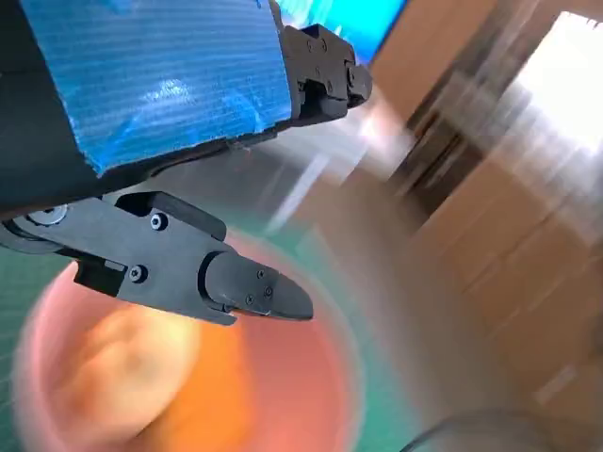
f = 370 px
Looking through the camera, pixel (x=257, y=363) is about 0.283 m away.
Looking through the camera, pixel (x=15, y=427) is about 0.220 m away.
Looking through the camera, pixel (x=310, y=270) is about 0.494 m away.
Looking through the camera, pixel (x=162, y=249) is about 0.093 m away.
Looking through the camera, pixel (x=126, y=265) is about 0.085 m away.
